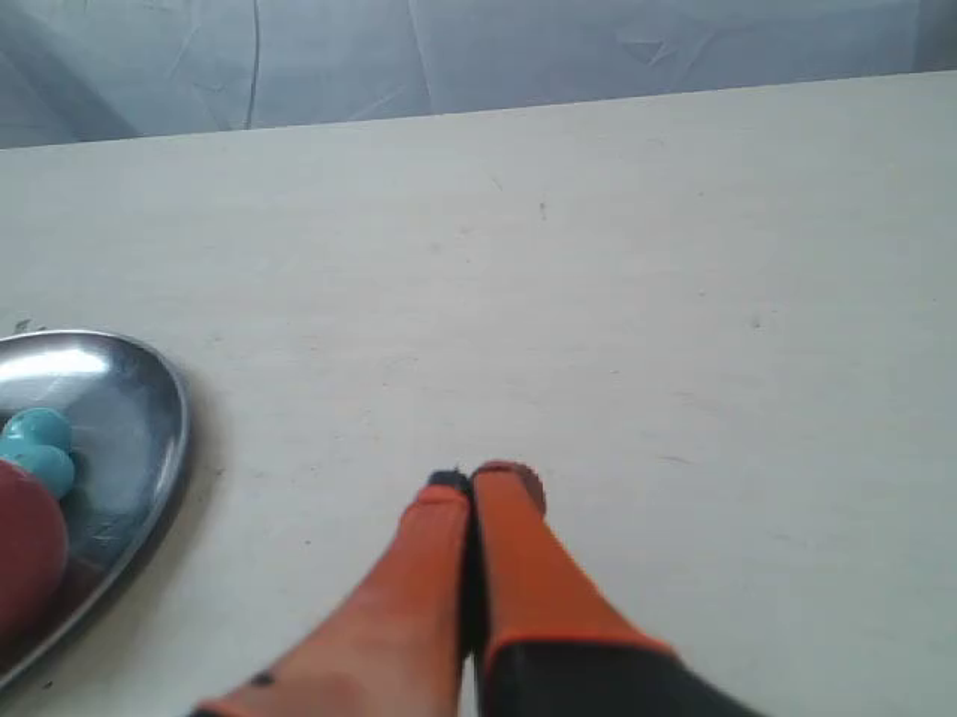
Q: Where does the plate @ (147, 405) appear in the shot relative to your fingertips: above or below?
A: Above.
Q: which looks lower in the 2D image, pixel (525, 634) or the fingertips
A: Pixel (525, 634).
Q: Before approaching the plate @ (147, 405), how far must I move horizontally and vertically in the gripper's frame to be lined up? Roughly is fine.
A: Left by 18 centimeters / down by 11 centimeters.
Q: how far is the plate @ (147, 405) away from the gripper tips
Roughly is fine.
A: 33 centimeters.
